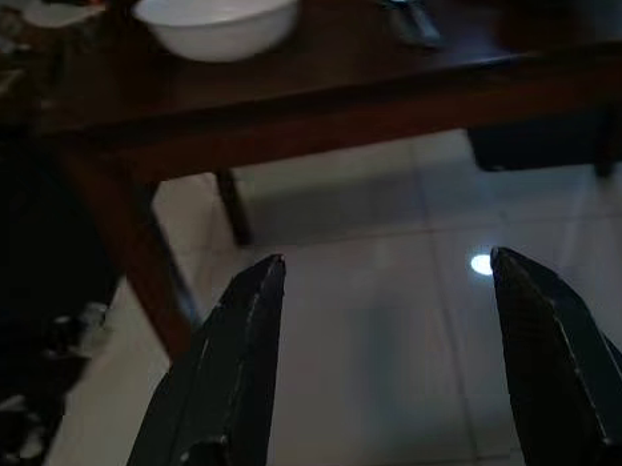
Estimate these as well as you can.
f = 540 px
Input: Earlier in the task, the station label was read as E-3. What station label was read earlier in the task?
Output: The station label was read as E-3.
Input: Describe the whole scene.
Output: A dimly lit room is seen from a gripper, with its two dark fingers reaching in from the bottom of the view. Beyond them stands a wooden table holding a white bowl and something metallic that looks like cutlery. Under and in front of it is a pale, shiny tiled floor with a bright spot of reflected light.
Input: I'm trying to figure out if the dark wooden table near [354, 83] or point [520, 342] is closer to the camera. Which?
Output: point [520, 342]
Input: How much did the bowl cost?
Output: The photo can't show what the bowl cost.
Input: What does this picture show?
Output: It shows a gripper's two dark fingers in front of a wooden table with a white bowl on it, above a pale tiled floor.
